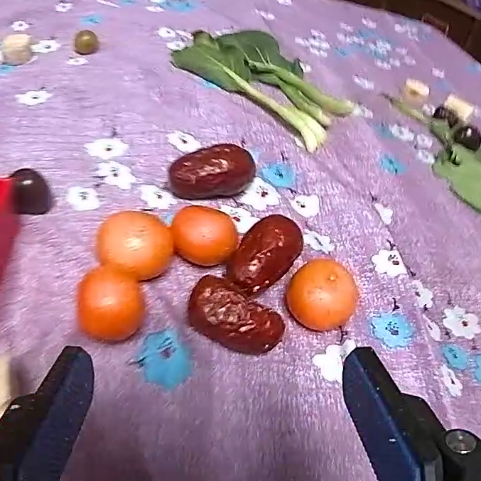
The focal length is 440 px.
Input: how wide would u say the wrinkled brown date near x=222, y=311 is
(Unit: m) Use a full sentence.
Output: The wrinkled brown date near x=222, y=311 has a width of 0.024 metres.
Input: Longest visible extent of the wrinkled brown date near x=222, y=311 in m? Use a full sentence.
Output: A ruler laid along the wrinkled brown date near x=222, y=311 would read about 0.042 metres.
Input: What's the range from the camera to the dark red date near x=269, y=247 in m? Use a full sentence.
Output: The dark red date near x=269, y=247 appears at a camera distance of 0.207 metres.
Input: What is the depth value of the wrinkled brown date near x=222, y=311 in m? Use a full sentence.
Output: The camera sees the wrinkled brown date near x=222, y=311 at a depth of 0.181 metres.
Input: Measure the straight-line distance from the wrinkled brown date near x=222, y=311 to the dark red date near x=269, y=247. (Unit: m) Use a full sentence.
Output: In the real scene, the wrinkled brown date near x=222, y=311 and the dark red date near x=269, y=247 are separated by 0.043 metres, point to point.
